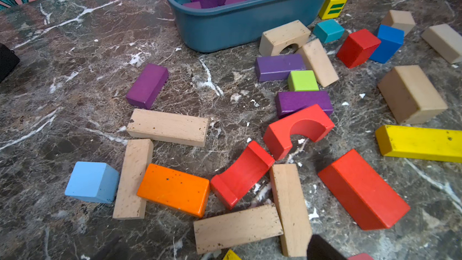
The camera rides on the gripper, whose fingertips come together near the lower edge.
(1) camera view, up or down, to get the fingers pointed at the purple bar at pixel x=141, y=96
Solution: Up.
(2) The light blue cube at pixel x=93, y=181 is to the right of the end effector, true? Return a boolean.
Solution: False
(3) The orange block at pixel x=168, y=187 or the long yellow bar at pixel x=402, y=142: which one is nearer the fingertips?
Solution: The orange block.
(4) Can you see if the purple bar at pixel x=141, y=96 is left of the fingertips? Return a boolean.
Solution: True
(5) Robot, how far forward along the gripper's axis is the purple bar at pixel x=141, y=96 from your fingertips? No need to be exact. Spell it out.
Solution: Sixteen centimetres.
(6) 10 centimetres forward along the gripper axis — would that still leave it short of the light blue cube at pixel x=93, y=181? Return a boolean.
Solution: False
